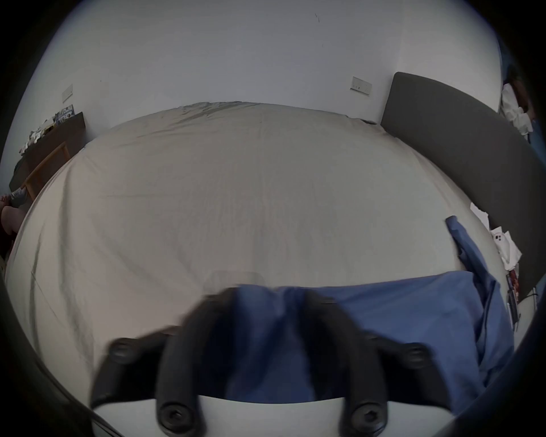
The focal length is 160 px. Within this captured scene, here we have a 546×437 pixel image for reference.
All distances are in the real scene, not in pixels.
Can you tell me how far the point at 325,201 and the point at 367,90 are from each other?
1.208 metres

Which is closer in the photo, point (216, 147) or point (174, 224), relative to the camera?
point (174, 224)

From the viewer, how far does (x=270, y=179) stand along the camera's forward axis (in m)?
0.219

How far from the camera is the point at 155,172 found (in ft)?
0.707

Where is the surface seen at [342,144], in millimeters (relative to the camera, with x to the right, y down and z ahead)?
(186, -201, 381)

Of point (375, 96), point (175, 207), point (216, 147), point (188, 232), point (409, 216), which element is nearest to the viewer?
point (188, 232)

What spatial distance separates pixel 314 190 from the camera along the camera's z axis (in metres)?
0.212

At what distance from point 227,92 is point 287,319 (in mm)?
1046

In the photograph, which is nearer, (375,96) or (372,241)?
(372,241)

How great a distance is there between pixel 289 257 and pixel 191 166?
208mm

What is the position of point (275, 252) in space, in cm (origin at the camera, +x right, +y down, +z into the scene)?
(0.2, 2.9, 14.2)

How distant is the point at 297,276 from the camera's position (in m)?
0.127

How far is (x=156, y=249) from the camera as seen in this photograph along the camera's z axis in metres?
0.126

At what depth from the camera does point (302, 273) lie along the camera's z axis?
0.129 metres

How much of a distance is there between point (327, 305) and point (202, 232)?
12.5 centimetres

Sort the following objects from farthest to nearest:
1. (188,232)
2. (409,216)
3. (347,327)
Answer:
(409,216) → (188,232) → (347,327)

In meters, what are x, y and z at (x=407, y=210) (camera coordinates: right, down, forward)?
(0.226, -0.014, 0.213)

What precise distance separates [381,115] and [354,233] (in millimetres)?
1323

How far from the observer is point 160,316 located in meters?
0.088

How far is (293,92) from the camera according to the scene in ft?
2.556

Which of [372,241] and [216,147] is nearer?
[372,241]

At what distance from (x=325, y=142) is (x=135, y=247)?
431 millimetres

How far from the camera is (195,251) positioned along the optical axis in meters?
0.132
